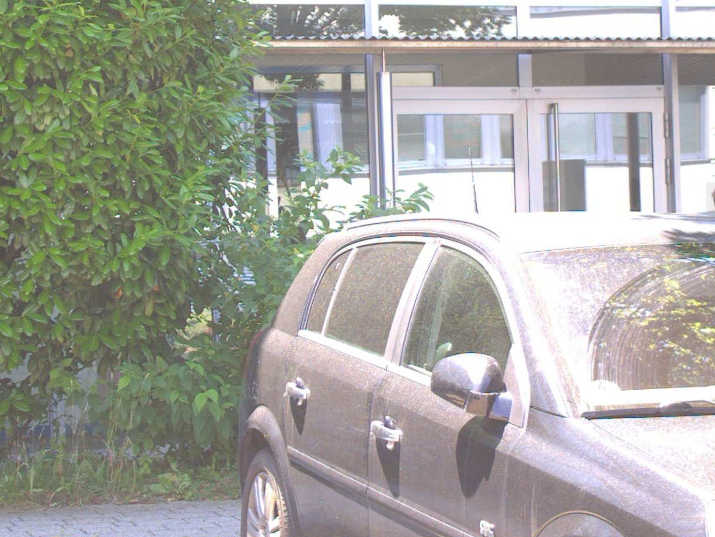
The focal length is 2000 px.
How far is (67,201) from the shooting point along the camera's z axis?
9.81 metres

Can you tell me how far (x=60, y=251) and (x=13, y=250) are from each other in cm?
23

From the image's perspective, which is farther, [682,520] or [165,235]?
[165,235]

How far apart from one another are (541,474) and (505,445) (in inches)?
10.3

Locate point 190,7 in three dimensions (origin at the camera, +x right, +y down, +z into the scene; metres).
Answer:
(-0.90, -1.39, 10.71)

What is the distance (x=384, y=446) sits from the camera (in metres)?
5.91

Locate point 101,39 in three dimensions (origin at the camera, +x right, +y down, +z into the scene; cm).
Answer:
(-124, -110, 960)

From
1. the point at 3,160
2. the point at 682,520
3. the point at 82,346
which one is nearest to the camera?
the point at 682,520

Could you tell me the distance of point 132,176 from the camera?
32.7 ft

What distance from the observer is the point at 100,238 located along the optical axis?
990cm

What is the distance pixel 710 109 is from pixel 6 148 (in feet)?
30.2

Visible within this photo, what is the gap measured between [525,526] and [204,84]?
233 inches

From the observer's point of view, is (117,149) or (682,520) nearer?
(682,520)

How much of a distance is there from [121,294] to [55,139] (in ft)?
3.78

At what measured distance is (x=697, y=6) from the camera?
15.4 m

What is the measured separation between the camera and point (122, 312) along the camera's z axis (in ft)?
34.1

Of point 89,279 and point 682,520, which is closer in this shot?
point 682,520

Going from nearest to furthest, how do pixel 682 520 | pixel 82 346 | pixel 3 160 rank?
pixel 682 520 < pixel 3 160 < pixel 82 346

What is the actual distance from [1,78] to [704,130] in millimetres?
9594

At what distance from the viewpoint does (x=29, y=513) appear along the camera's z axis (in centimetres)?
960

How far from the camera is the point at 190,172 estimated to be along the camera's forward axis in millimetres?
10446

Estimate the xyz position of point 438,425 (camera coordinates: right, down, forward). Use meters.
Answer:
(0.23, 0.44, 5.65)

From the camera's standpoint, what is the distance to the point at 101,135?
9.80 m
